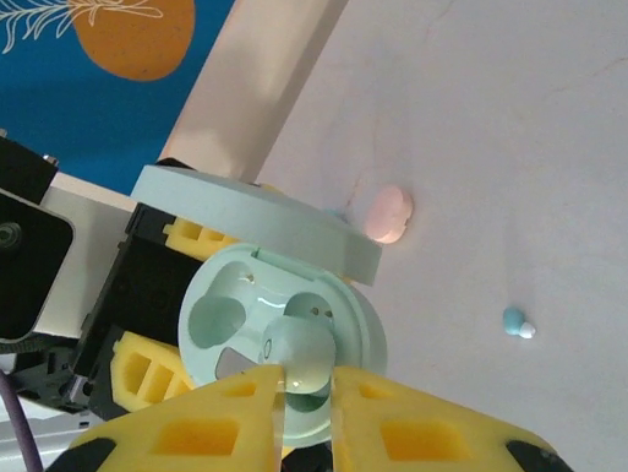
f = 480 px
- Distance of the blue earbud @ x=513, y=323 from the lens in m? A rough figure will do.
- Approximately 0.39 metres.
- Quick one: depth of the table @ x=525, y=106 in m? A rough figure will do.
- The table @ x=525, y=106 sits about 0.44 metres away.
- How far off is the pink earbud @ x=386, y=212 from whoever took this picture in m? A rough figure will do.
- Maybe 0.50 metres.
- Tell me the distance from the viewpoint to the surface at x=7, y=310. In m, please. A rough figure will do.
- 0.14 metres.
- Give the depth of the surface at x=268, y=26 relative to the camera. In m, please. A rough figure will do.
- Approximately 0.69 metres.
